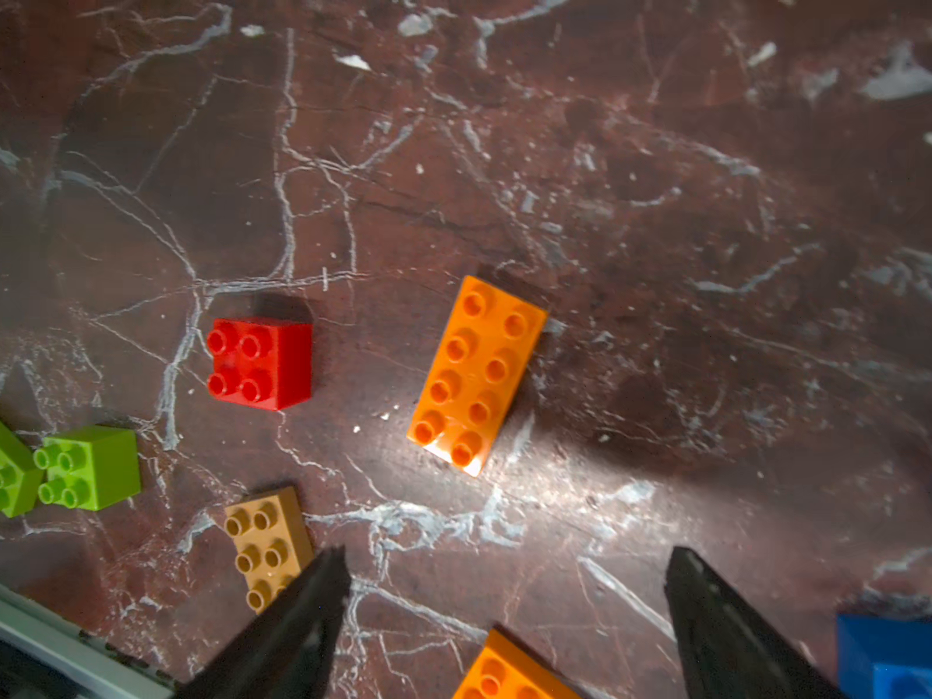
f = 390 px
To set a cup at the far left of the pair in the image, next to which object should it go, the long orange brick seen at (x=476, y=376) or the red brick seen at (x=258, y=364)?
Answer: the red brick
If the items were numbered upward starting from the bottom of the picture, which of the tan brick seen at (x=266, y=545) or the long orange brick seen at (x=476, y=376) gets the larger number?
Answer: the long orange brick
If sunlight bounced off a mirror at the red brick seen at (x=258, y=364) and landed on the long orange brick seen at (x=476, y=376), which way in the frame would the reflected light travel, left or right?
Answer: right
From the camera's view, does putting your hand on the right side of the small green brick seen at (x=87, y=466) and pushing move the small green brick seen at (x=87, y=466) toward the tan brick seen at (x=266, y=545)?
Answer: no
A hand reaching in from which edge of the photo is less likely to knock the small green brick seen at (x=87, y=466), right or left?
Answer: right
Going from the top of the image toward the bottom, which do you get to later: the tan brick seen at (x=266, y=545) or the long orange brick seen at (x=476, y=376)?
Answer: the tan brick
